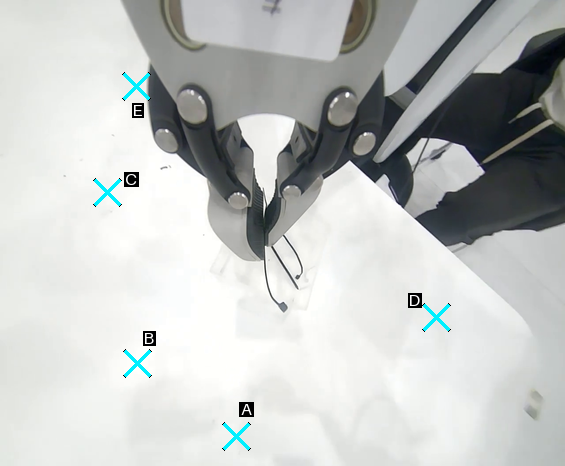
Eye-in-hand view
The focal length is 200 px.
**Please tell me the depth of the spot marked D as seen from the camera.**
0.229 metres

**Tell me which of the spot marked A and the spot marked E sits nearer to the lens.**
the spot marked A

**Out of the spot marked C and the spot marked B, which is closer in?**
the spot marked B

